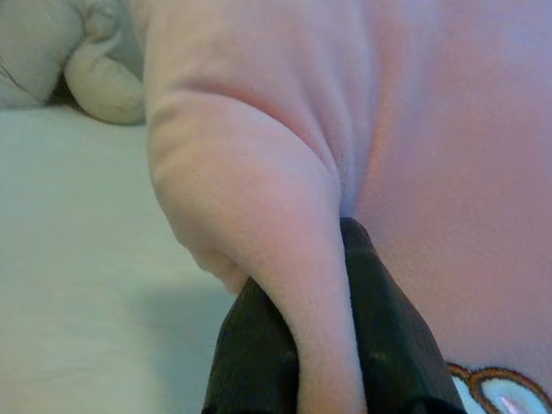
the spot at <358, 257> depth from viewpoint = 67 mm
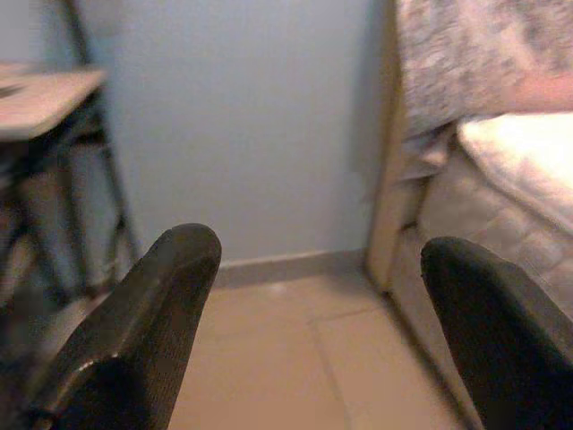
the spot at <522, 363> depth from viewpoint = 64 mm
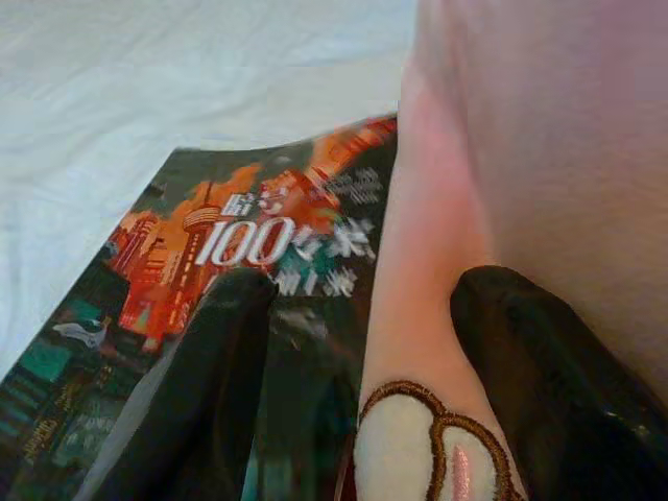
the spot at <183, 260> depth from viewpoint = 175 mm
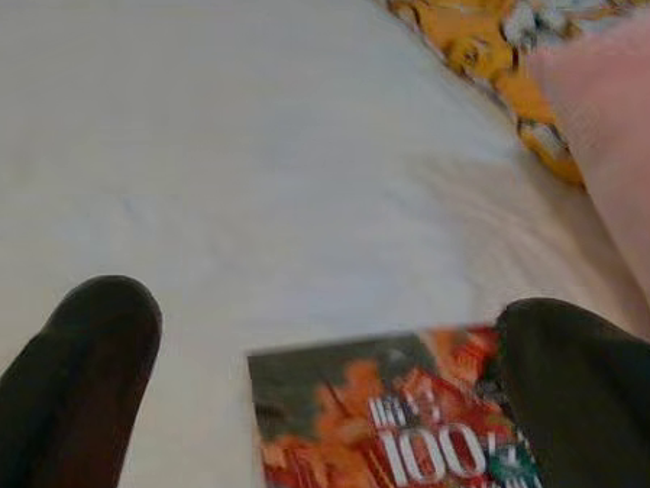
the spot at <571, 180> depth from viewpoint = 455 mm
